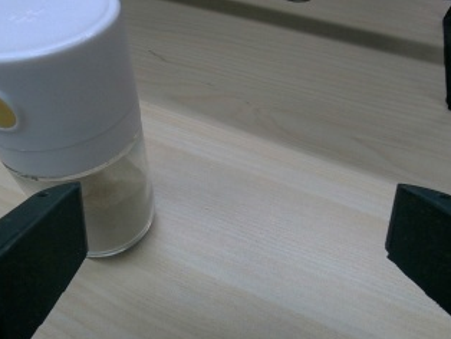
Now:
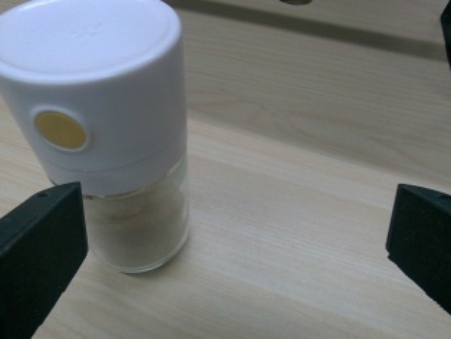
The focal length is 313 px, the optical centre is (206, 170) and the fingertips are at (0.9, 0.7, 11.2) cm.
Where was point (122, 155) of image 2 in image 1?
[57, 137]
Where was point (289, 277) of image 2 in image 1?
[249, 272]
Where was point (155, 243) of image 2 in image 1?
[112, 228]
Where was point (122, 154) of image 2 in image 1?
[57, 136]
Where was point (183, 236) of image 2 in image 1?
[145, 224]
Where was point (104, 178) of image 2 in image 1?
[43, 159]
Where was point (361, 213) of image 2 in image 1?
[331, 212]
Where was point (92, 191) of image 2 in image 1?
[35, 172]
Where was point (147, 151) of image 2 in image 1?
[84, 135]
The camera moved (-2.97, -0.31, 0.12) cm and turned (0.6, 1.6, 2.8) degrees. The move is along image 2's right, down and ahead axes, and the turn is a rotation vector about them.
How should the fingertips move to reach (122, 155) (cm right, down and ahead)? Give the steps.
Match in image 1: (57, 137)
Lens distortion: small
Corrected for the turn = (57, 137) rotated by (-0.6, -1.6, -2.8) degrees = (45, 147)
Parallax in x = 45 - 122 = -77 px
Pixels from centre = 45 - 206 = -161 px
Depth = (focal length * move right - pixels from centre * move ahead) / parallax = (313 * (-2.97) - (-161) * 0.12) / (-77) = (-929.61 - (-19.32)) / (-77) = -910.29 / (-77) = 11.8 cm
Right of the camera = (x - centre x) * depth / focal length = (122 - 206) * 11.8 / 313 = -3.2 cm
Down from the camera = (y - centre y) * depth / focal length = (155 - 170) * 11.8 / 313 = -0.6 cm
From the fingertips = (right, down, depth) - fingertips = (-3.2, -0.6, 11.8) - (0.9, 0.7, 11.2) = (-4.1, -1.3, 0.6) cm
If I closed now, would that point be between the fingertips? maybe
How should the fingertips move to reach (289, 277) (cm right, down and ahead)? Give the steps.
Match in image 1: (249, 272)
Lens distortion: small
Corrected for the turn = (249, 272) rotated by (-0.6, -1.6, -2.8) degrees = (245, 273)
Parallax in x = 245 - 289 = -44 px
Pixels from centre = 245 - 206 = 39 px
Depth = (focal length * move right - pixels from centre * move ahead) / parallax = (313 * (-2.97) - 39 * 0.12) / (-44) = (-929.61 - 4.68) / (-44) = -934.29 / (-44) = 21.2 cm
Right of the camera = (x - centre x) * depth / focal length = (289 - 206) * 21.2 / 313 = 5.6 cm
Down from the camera = (y - centre y) * depth / focal length = (277 - 170) * 21.2 / 313 = 7.2 cm
From the fingertips = (right, down, depth) - fingertips = (5.6, 7.2, 21.2) - (0.9, 0.7, 11.2) = (4.7, 6.5, 10.0) cm
If I closed now, would that point be between the fingertips? no
